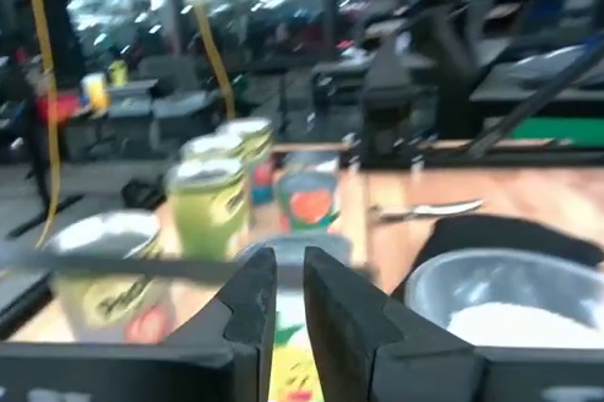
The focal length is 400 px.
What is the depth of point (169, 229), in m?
0.573
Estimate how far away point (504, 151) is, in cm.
69.5
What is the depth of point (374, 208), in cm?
53.3
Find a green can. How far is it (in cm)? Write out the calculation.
Position in the image: (206, 182)
Edge pixels: (171, 212), (247, 209)
Size in pixels = √((247 − 171)² + (212 − 209)²) = 76 px
True size ≈ 6.5 cm
Depth = focal length × true size / size in pixels = 400 × 6.5 / 76 = 34.2 cm
